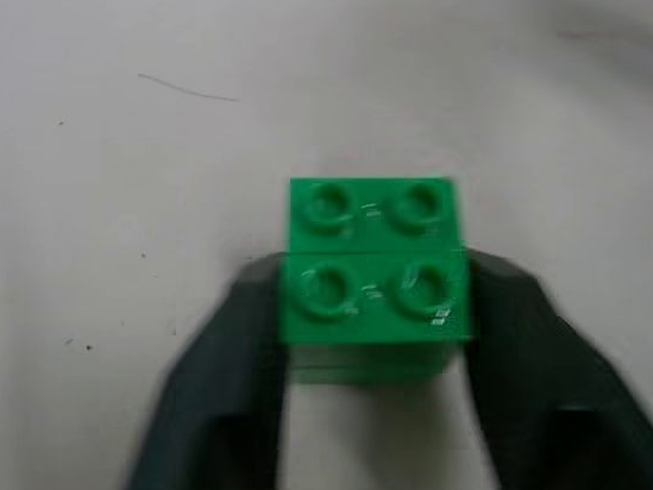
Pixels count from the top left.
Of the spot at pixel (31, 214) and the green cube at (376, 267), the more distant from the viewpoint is the spot at pixel (31, 214).
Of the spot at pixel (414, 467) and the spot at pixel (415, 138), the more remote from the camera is the spot at pixel (415, 138).
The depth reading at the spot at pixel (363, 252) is 8.7 centimetres.
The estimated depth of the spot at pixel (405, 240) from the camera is 8.7 centimetres.
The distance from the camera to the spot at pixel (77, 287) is 11.5 centimetres.
